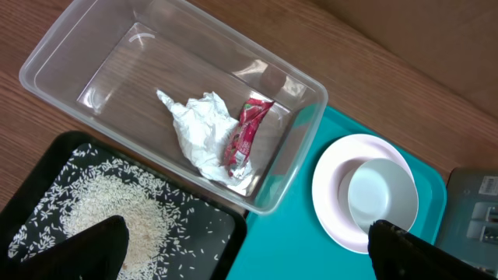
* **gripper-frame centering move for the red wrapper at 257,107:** 1 centimetre right and 5 centimetres down.
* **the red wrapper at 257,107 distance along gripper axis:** 30 centimetres.
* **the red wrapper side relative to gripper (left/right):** Right.
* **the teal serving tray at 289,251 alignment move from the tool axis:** 6 centimetres right and 25 centimetres down.
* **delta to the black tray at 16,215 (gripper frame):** Shift 29 centimetres left, 15 centimetres down and 17 centimetres forward.
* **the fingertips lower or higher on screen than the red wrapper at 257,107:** Lower.
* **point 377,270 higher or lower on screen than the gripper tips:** Lower.
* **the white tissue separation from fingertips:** 26 centimetres.
